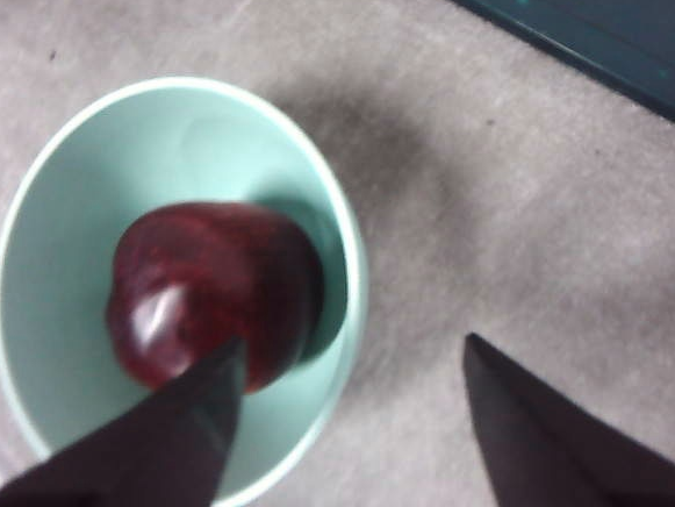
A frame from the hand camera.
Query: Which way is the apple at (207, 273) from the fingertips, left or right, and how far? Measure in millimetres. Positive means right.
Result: -40
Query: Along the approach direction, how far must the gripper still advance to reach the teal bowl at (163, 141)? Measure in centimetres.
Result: 6.0
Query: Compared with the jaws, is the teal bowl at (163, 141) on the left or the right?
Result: left
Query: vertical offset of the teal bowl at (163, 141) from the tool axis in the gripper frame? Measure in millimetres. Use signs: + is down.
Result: -37
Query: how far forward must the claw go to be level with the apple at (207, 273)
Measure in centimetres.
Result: 2.4
